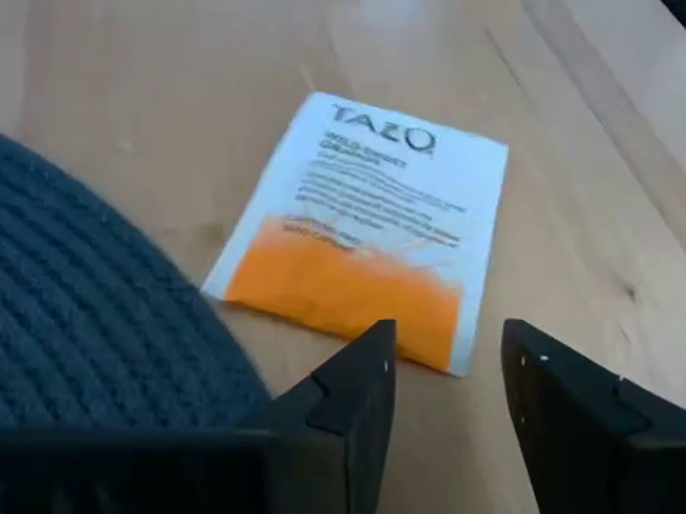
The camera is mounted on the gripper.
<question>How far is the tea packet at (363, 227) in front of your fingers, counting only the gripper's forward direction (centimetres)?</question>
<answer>~3.2 centimetres.</answer>
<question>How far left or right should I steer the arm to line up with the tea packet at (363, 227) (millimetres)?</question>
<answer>Left 24 millimetres.</answer>
